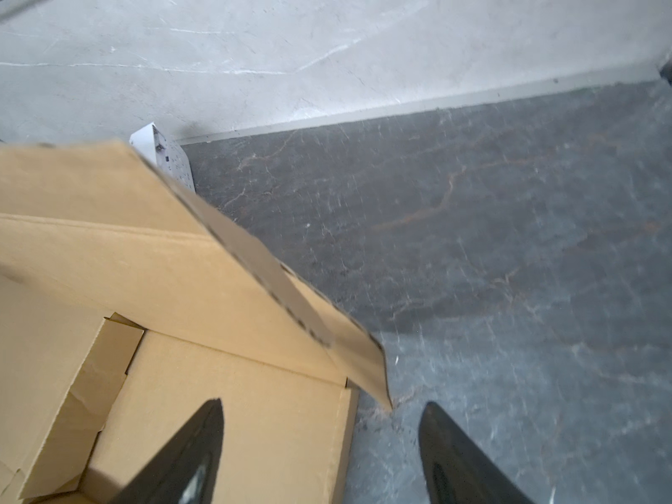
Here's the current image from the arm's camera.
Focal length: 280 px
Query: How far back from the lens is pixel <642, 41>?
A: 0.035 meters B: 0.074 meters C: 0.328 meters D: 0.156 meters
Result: C: 0.328 meters
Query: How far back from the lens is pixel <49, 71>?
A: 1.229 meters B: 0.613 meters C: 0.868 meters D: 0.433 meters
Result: D: 0.433 meters
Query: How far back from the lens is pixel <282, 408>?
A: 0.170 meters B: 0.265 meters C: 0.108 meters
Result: B: 0.265 meters
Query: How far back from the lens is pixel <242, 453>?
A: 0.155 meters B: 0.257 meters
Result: B: 0.257 meters
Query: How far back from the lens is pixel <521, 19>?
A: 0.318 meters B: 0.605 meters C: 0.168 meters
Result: A: 0.318 meters
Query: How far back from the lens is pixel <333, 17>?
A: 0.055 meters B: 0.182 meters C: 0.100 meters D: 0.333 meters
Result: D: 0.333 meters
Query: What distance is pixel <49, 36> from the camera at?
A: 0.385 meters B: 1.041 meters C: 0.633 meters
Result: A: 0.385 meters
